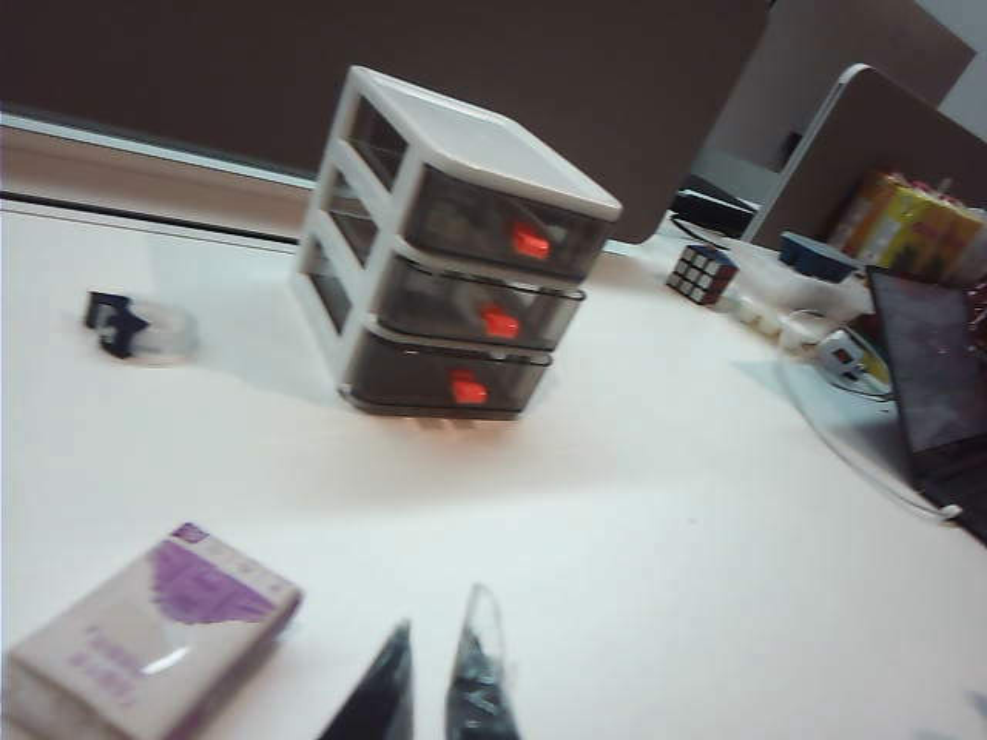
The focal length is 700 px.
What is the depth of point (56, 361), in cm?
35.2
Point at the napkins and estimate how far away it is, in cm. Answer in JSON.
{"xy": [153, 632], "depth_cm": 22.0}
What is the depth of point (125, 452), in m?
0.32
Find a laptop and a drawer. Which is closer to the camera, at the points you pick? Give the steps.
Laptop: at (933, 386), depth ≈ 72.8 cm
Drawer: at (466, 248), depth ≈ 39.3 cm
Comparison: 39.3 < 72.8
Answer: drawer
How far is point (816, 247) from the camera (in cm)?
94.6
